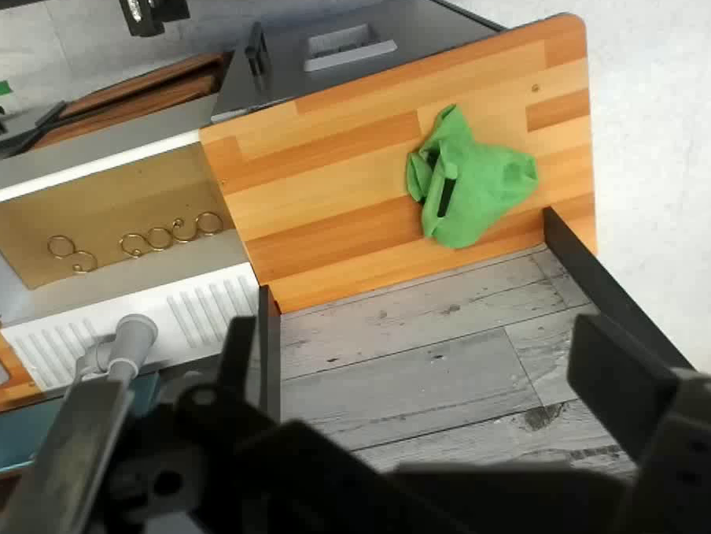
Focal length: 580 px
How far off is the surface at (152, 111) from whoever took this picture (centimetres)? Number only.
75.1
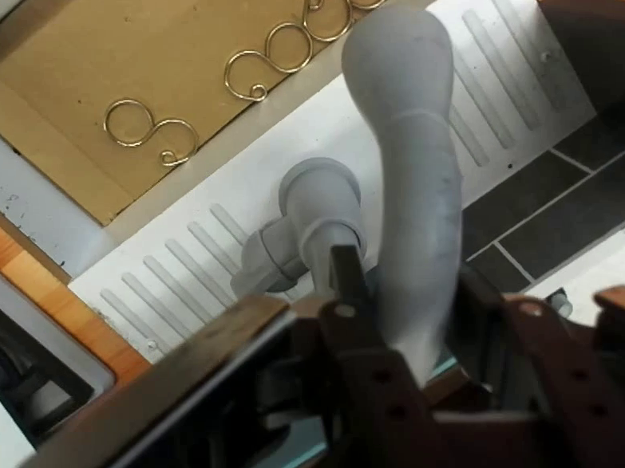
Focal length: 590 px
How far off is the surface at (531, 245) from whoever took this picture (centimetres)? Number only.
32.6
